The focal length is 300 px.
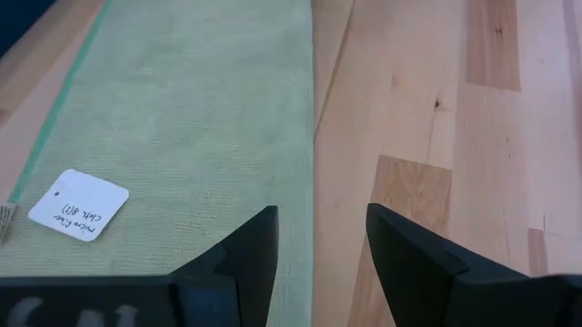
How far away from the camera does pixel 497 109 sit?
203 millimetres

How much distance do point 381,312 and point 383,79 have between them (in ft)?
0.510

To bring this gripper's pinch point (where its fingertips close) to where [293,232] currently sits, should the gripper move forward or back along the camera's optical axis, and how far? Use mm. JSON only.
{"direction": "forward", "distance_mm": 62}

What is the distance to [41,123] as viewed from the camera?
0.211 metres

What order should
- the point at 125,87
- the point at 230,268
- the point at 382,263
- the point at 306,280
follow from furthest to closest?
the point at 125,87, the point at 306,280, the point at 382,263, the point at 230,268

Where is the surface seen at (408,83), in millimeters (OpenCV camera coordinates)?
(84, -61, 214)

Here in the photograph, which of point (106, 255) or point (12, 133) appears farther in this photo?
point (12, 133)

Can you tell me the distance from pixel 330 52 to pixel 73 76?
203 mm

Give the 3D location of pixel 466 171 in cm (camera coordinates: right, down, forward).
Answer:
(10.9, 0.3, 18.4)

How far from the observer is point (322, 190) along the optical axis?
18.2 cm

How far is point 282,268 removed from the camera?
6.43 inches

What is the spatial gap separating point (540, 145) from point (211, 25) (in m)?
0.259

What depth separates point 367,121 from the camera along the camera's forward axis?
20.2 centimetres

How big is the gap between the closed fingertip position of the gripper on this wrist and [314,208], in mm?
68

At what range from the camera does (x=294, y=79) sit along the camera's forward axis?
219mm

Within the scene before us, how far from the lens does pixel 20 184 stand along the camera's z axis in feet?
0.626

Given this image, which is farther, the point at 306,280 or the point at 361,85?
the point at 361,85

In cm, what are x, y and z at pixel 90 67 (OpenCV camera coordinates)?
(-16.2, -7.9, 23.2)

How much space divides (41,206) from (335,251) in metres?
0.183

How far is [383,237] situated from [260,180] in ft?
0.358

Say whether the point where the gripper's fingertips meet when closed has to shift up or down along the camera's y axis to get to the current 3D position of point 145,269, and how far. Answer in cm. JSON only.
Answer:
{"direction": "down", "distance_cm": 3.9}

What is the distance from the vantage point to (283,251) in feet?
0.549

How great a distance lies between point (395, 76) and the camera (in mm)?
217

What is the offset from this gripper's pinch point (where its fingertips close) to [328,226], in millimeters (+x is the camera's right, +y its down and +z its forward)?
(10, 16, 63)

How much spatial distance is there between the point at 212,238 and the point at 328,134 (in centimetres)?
9.9

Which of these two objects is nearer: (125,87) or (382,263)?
(382,263)

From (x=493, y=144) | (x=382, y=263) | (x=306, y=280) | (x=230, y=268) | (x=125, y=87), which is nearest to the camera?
(x=230, y=268)
